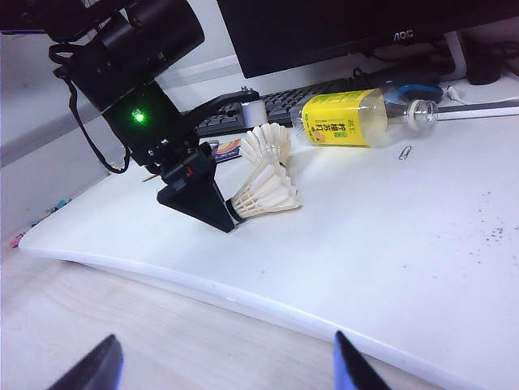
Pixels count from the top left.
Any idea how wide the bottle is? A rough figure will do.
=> 62 millimetres.
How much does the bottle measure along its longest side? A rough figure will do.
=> 176 millimetres.
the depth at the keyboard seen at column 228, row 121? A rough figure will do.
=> 644 millimetres.
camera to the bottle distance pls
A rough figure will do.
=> 411 millimetres.
